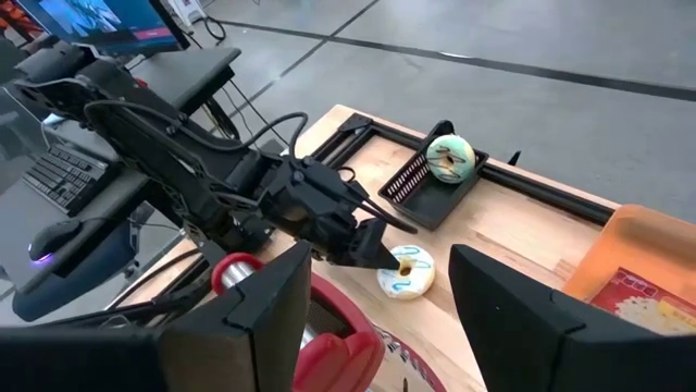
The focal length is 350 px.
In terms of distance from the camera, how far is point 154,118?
40.7 cm

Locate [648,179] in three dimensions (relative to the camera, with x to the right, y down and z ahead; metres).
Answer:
(1.154, -0.073, 1.349)

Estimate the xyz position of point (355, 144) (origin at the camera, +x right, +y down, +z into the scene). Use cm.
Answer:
(1.4, -11.6, 76.6)

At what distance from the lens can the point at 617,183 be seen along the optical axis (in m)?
1.380

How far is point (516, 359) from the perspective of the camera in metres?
0.072

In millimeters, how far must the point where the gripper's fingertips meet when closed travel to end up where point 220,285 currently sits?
181

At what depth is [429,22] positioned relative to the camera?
9.220ft

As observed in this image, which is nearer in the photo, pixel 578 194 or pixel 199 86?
pixel 578 194

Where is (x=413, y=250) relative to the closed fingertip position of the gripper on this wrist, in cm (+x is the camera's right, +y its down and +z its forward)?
(8.8, 6.1, 42.5)

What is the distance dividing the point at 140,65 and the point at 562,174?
170.3 centimetres

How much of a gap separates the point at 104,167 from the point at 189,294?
1.731 feet

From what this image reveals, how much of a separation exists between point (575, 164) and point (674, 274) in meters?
1.254

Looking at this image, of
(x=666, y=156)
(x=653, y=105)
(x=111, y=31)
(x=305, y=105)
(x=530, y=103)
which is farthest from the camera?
(x=305, y=105)

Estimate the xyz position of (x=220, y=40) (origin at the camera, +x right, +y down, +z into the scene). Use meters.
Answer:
(-1.650, -2.018, 4.524)

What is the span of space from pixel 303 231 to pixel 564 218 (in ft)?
1.232

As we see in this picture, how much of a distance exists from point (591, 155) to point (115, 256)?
206.3cm

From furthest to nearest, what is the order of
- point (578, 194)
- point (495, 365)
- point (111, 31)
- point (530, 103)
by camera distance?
point (530, 103), point (111, 31), point (578, 194), point (495, 365)

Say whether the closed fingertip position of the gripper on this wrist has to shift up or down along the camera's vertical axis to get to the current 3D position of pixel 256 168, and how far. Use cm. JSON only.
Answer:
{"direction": "up", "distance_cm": 5.5}

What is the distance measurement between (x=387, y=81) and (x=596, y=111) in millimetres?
1280

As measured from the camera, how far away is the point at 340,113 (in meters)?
0.876

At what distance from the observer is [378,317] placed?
1.695 feet

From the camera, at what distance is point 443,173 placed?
0.598 meters

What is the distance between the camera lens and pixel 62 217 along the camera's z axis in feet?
2.914

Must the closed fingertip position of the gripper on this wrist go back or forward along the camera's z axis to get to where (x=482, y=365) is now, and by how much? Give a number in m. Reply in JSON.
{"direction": "back", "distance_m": 0.023}

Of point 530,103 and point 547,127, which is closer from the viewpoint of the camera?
point 547,127

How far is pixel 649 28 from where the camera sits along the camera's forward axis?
1.867 meters

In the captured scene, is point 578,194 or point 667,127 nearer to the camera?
point 578,194
